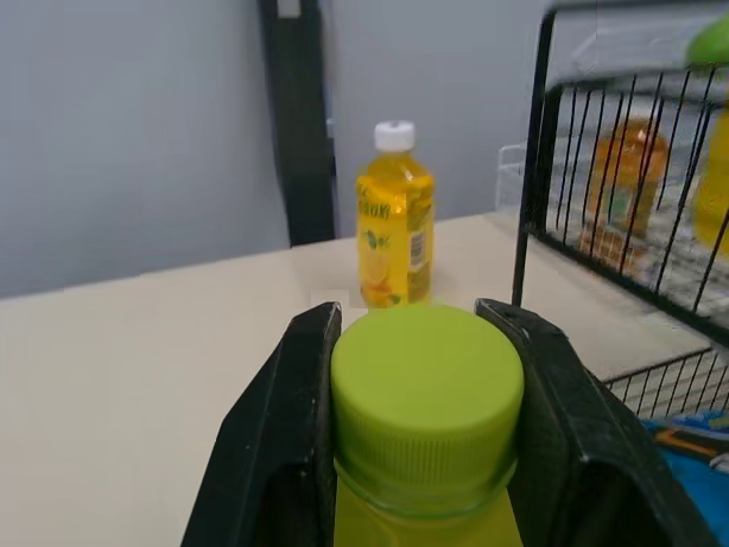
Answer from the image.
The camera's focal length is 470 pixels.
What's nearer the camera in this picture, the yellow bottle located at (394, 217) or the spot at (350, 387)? The spot at (350, 387)
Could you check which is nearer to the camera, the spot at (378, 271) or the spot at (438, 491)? The spot at (438, 491)
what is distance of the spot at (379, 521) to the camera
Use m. 0.074 m
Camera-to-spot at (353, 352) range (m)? 0.076 m
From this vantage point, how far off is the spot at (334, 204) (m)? 0.694 m
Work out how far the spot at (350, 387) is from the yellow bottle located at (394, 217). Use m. 0.300 m
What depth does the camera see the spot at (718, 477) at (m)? 0.163 m
